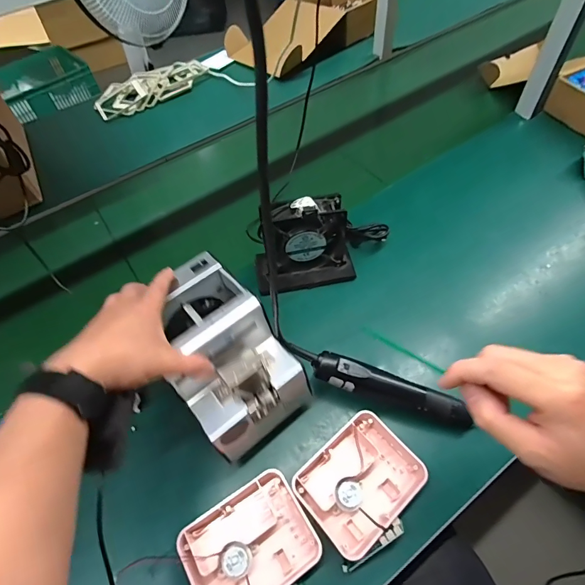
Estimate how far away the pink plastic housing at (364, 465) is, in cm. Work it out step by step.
Endpoints: (404, 443), (320, 527)
Physical size ≈ 13.6 cm
Size in pixels = √((404 - 320)² + (527 - 443)²) = 119 px
Focal length ≈ 360 px
Distance from the camera = focal length × physical size / size in pixels = 360 × 13.6 / 119 = 41.1 cm
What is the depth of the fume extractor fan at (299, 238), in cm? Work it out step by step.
Endpoints: (255, 256), (347, 242)
Physical size ≈ 14.0 cm
Size in pixels = √((347 - 255)² + (256 - 242)²) = 93 px
Distance from the camera = focal length × physical size / size in pixels = 360 × 14.0 / 93 = 54.2 cm
